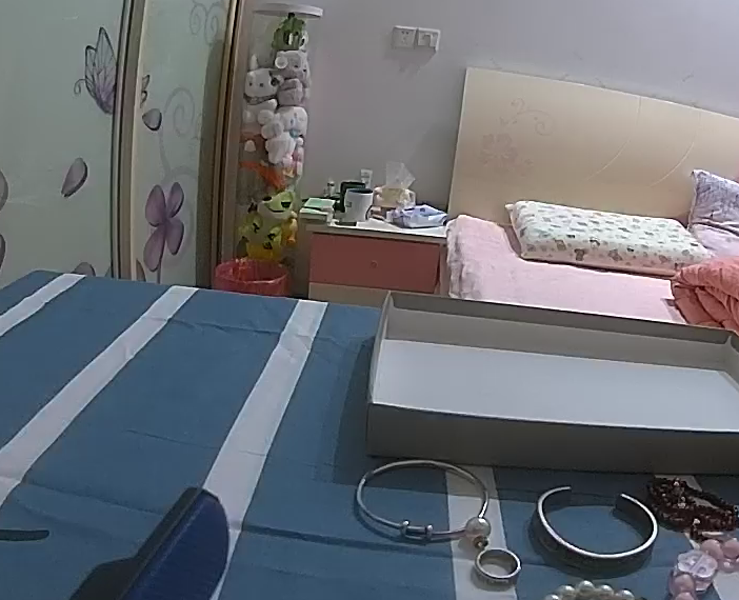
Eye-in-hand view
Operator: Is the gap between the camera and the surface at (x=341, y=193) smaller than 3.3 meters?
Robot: yes
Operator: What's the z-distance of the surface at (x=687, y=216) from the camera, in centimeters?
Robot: Estimated at 229.6 centimeters.
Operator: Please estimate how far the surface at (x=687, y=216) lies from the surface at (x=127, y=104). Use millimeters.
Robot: About 2024 millimeters.
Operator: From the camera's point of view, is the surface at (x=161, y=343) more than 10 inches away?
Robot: yes
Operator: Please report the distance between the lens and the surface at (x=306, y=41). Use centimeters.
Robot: Estimated at 218.7 centimeters.
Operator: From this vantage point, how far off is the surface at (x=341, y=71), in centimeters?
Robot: The surface at (x=341, y=71) sits about 232.9 centimeters away.
